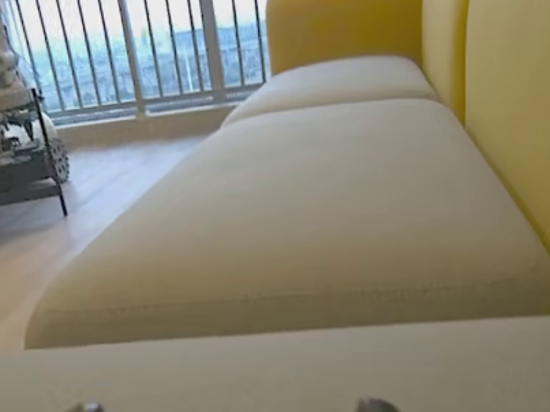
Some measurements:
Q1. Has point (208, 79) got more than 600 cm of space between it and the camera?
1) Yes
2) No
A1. 2)

